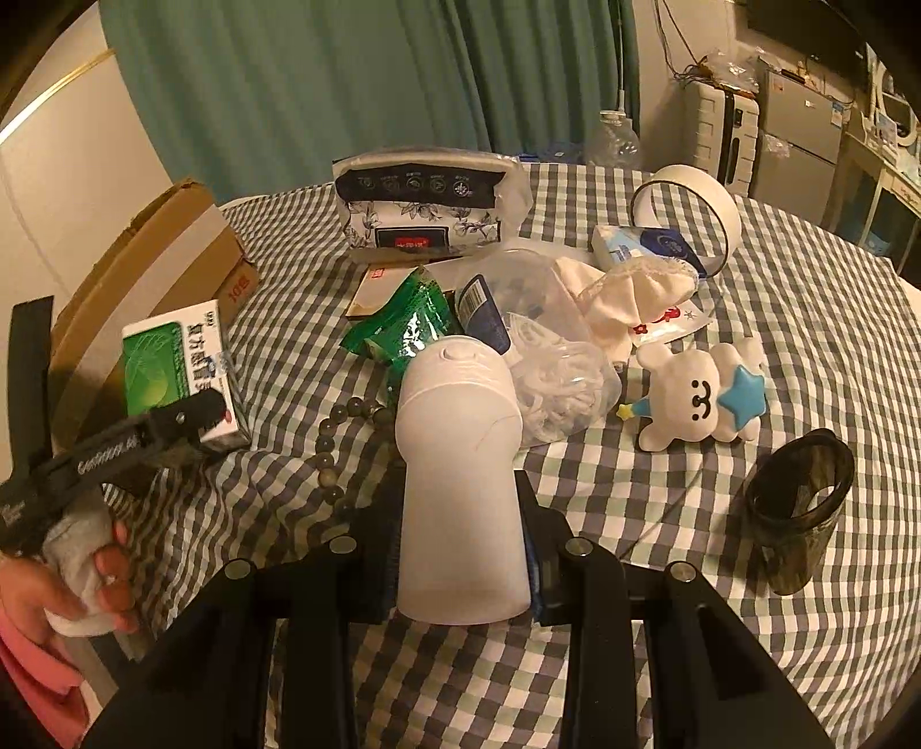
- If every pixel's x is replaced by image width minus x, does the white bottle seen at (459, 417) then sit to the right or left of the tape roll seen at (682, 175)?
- Right.
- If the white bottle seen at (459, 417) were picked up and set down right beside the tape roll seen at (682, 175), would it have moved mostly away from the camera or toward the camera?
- Away from the camera.
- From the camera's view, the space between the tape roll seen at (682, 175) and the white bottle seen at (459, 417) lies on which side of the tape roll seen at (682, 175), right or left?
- Left.
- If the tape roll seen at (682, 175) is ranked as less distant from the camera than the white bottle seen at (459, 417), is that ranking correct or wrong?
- Wrong.
